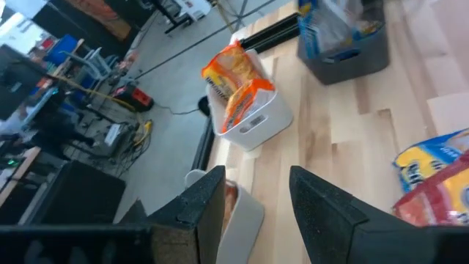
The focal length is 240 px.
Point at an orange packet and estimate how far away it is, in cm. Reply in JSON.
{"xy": [243, 98], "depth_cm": 42.6}
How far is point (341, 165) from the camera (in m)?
0.345
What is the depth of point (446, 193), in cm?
22.0
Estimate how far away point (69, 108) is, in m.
3.079
